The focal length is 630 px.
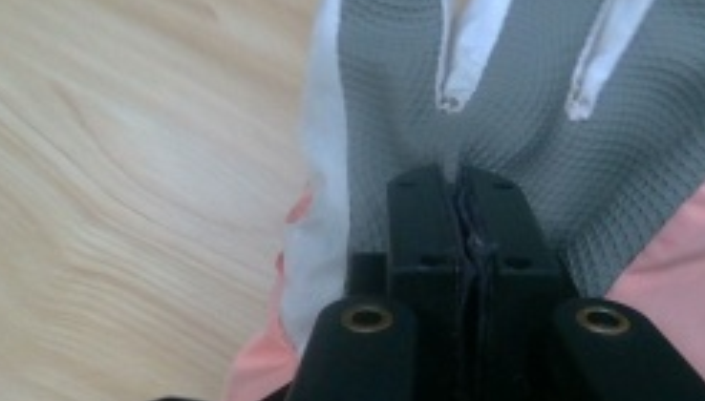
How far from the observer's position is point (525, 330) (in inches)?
3.05

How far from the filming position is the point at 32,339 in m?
0.183

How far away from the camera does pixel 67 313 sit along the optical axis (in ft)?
0.614

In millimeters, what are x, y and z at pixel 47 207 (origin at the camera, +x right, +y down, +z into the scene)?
(-96, 2, 202)

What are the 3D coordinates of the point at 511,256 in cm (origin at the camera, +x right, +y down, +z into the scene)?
(2.1, 0.7, 8.0)

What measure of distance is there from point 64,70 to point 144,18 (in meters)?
0.035

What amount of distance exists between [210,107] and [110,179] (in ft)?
0.136

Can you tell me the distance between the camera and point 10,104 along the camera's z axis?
220 millimetres

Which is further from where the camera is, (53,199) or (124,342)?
(53,199)

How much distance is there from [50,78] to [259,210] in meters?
0.092

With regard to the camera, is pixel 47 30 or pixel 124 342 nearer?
pixel 124 342

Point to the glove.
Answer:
(583,93)

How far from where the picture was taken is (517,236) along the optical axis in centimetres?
8.5

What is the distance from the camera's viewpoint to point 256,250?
19.8 centimetres

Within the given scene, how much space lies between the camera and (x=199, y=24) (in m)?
0.240

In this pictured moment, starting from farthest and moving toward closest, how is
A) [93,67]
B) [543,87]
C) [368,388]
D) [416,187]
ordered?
[93,67] → [543,87] → [416,187] → [368,388]

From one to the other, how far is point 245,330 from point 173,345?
0.068 ft

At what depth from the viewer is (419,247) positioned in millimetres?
84
